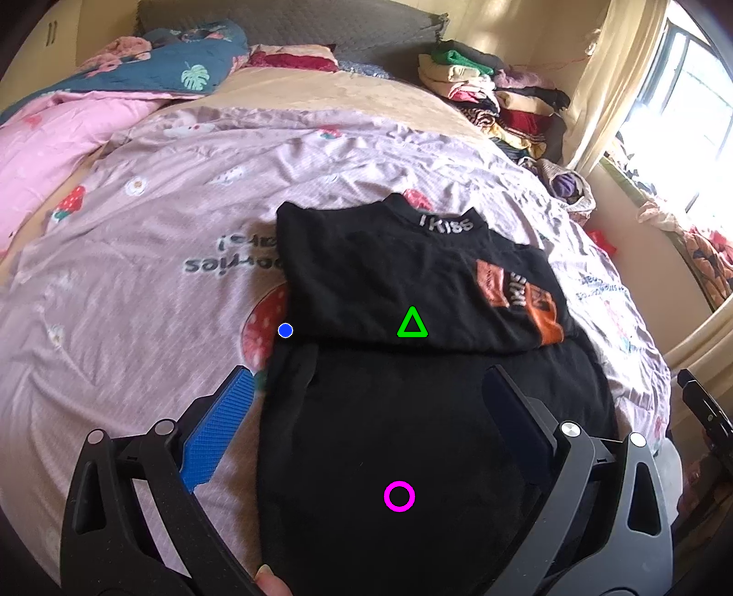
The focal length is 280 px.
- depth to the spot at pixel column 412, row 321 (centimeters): 24.0
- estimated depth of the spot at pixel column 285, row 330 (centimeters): 22.5
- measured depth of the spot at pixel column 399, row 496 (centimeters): 15.9
